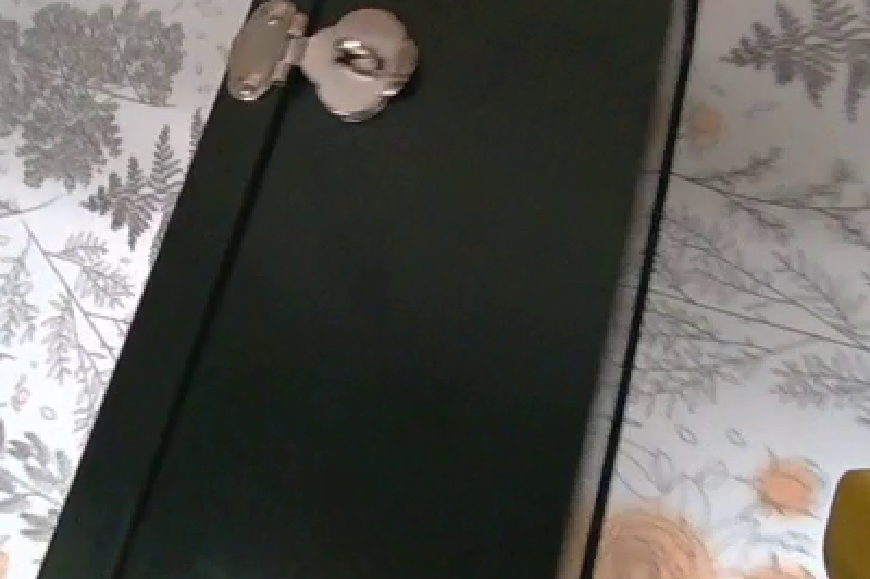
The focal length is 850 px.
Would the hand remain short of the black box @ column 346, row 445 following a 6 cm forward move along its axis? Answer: No
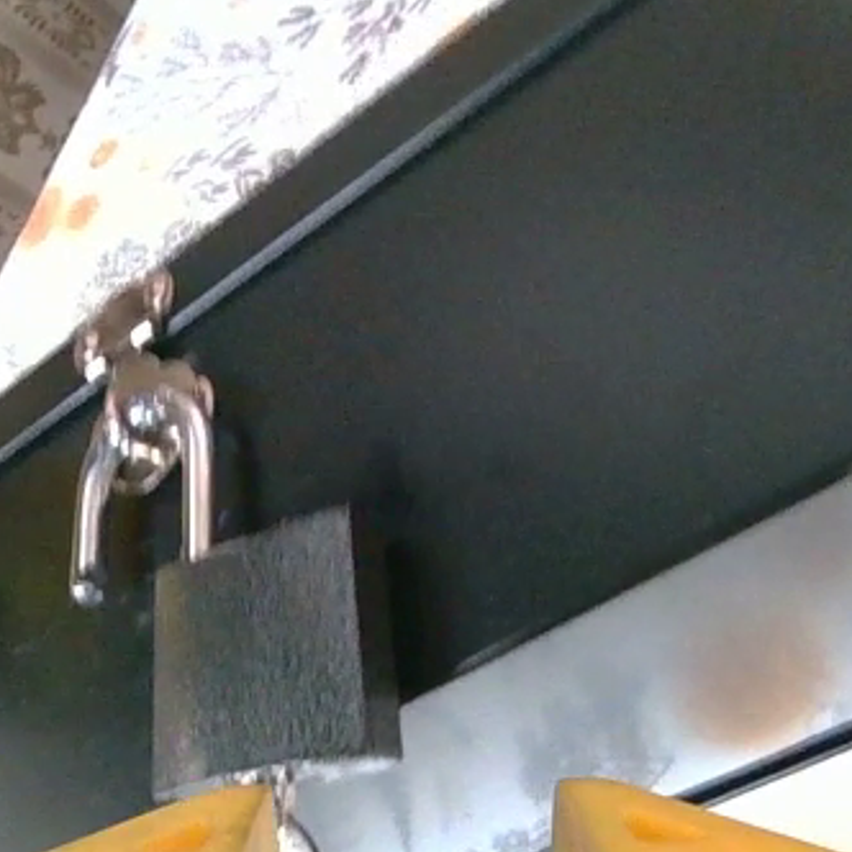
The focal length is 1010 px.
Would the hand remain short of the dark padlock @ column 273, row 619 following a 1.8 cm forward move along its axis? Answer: Yes
